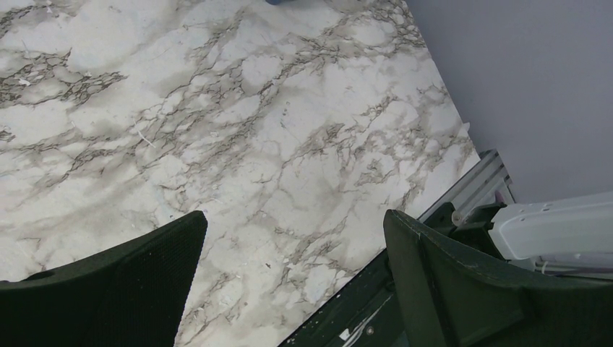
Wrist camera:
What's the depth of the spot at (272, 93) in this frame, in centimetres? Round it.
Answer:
Around 45 cm
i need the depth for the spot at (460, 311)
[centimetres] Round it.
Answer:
Around 8 cm
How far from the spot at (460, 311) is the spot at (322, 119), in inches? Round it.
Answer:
Around 17 in
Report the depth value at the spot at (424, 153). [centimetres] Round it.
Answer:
Around 59 cm
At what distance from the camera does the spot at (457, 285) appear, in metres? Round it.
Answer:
Around 0.08 m
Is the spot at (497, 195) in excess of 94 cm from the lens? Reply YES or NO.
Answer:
NO
